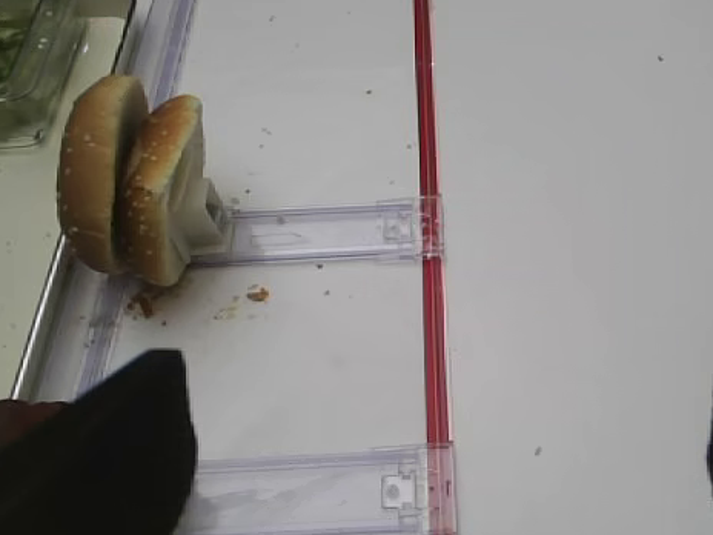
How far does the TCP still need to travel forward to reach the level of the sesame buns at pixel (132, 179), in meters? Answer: The sesame buns at pixel (132, 179) is 0.208 m ahead.
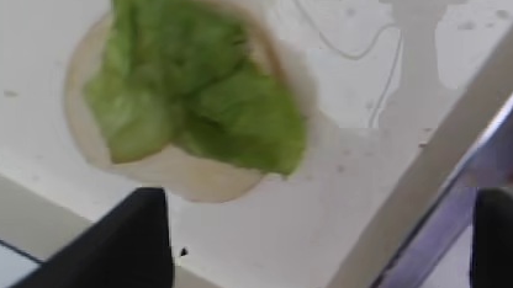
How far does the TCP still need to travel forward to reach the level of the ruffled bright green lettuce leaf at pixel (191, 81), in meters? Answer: The ruffled bright green lettuce leaf at pixel (191, 81) is 0.101 m ahead.
